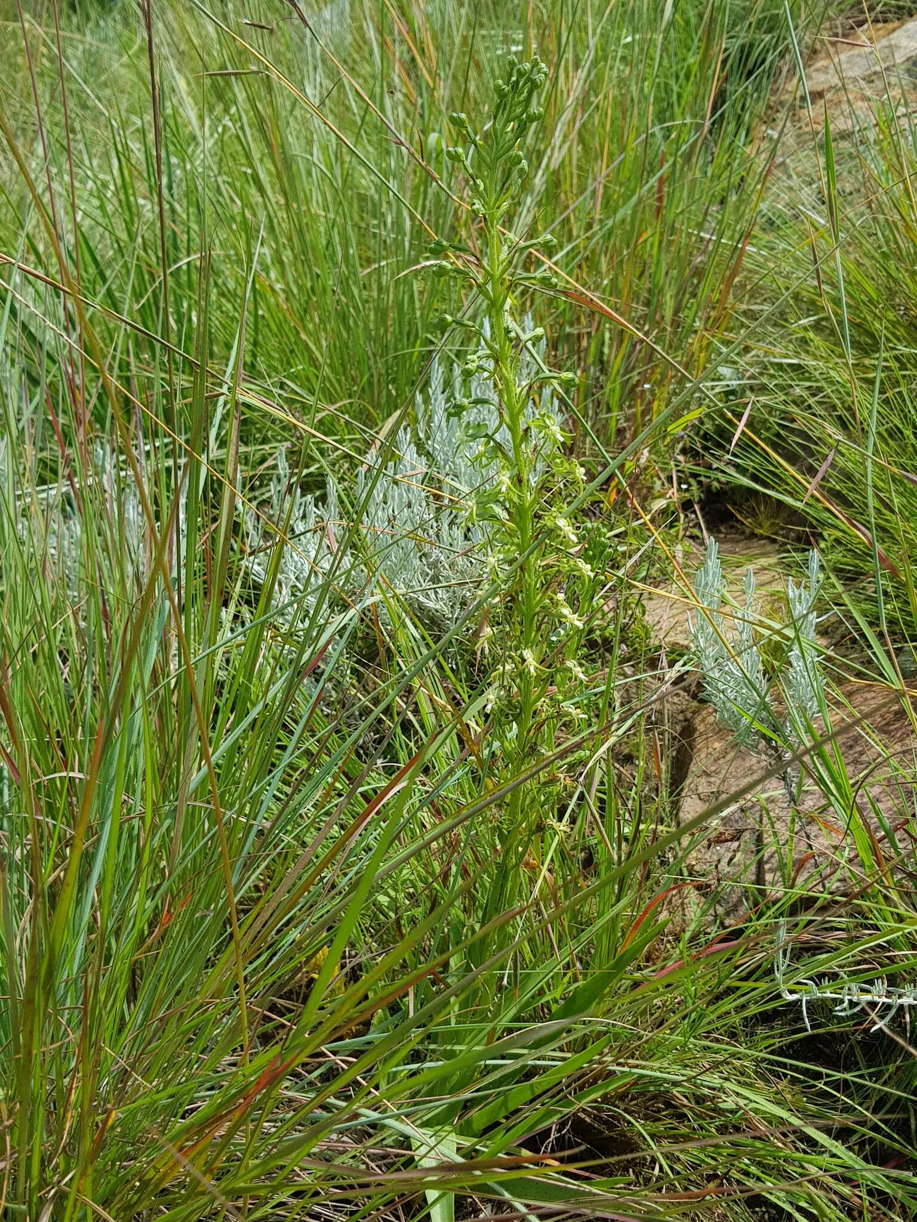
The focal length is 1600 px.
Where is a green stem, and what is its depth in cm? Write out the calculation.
Location: (520, 500)
Opposite edges: (495, 207), (515, 837)
Span in pixels = √((515 - 495)² + (837 - 207)²) = 630 px
Physical span ≈ 34.4 cm
Depth = focal length × physical span / span in pixels = 1600 × 34.4 / 630 = 87.4 cm
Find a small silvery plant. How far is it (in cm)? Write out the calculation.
Location: (747, 665)
Opposite edges: (716, 540), (784, 748)
Span in pixels = √((784 - 716)² + (748 - 540)²) = 219 px
Physical span ≈ 14.7 cm
Depth = focal length × physical span / span in pixels = 1600 × 14.7 / 219 = 107.4 cm
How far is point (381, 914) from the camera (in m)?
1.035
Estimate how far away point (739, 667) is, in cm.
106.2
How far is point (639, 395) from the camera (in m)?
1.443
